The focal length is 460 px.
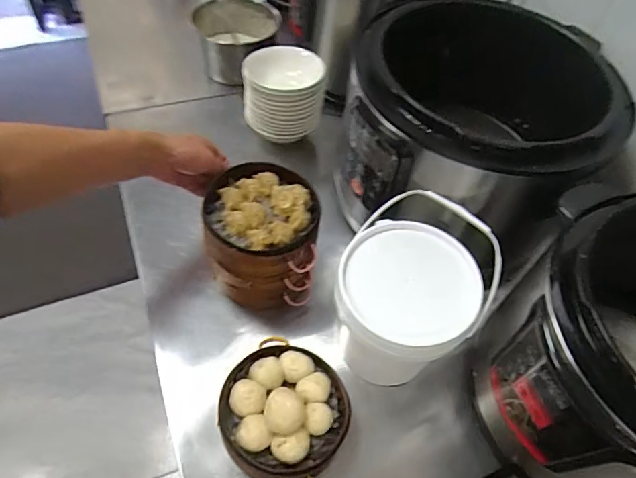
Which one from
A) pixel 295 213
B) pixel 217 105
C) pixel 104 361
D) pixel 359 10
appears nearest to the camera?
pixel 295 213

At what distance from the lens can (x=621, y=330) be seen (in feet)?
2.168

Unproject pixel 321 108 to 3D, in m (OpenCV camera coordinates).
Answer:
(0.007, -0.293, 1.045)

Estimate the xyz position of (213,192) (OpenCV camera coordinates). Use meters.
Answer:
(-0.154, -0.068, 0.681)

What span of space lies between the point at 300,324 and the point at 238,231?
267 mm

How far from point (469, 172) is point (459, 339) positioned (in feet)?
0.704

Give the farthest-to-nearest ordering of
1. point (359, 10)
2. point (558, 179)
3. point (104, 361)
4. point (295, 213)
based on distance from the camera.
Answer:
point (104, 361)
point (359, 10)
point (295, 213)
point (558, 179)

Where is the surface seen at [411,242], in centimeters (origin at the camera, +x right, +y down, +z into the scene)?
(12.4, 0.4, 61.3)

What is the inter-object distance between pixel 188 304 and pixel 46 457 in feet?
3.164

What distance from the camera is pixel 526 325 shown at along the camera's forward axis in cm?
50.4

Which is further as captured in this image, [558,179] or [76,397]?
[76,397]

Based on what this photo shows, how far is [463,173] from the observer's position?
605 millimetres

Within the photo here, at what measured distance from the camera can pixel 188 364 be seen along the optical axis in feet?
2.337

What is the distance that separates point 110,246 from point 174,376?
893 mm

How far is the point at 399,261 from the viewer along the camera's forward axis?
1.928ft

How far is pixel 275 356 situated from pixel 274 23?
76.9 cm

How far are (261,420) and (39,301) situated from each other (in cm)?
124.9

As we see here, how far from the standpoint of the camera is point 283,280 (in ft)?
2.228

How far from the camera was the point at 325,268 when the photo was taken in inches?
32.06

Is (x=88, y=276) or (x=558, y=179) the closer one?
(x=558, y=179)

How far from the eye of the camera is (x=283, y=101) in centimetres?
84.2

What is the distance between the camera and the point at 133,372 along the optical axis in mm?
1437
